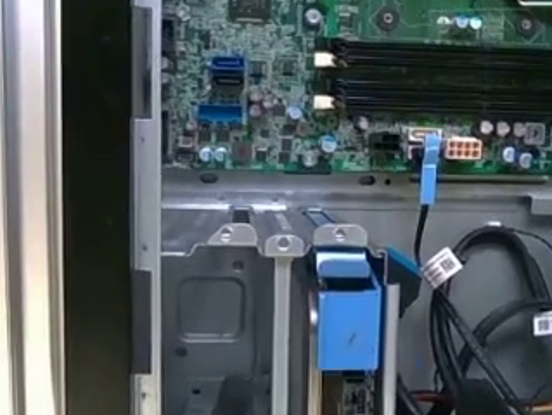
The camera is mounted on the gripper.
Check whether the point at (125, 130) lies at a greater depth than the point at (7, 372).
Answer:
no
